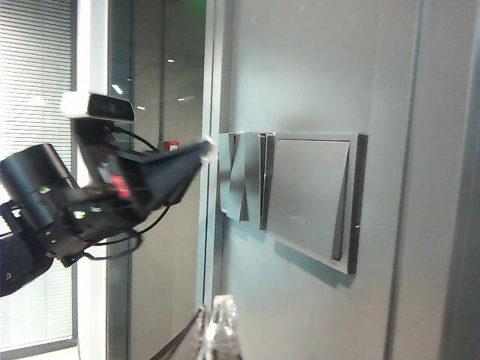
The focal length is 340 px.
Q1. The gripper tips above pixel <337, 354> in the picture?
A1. Yes.

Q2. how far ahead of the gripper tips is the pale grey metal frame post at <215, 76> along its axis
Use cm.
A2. About 33.7 cm along the axis.

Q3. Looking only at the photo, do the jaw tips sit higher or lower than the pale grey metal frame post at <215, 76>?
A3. The jaw tips are lower in the photo.

